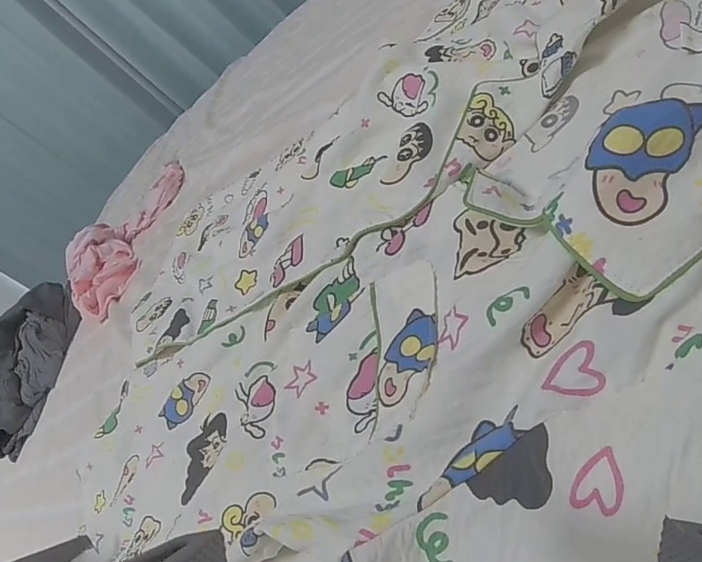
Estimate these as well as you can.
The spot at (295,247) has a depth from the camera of 35.0cm.
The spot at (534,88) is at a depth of 26.1cm.
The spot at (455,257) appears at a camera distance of 23.3cm.
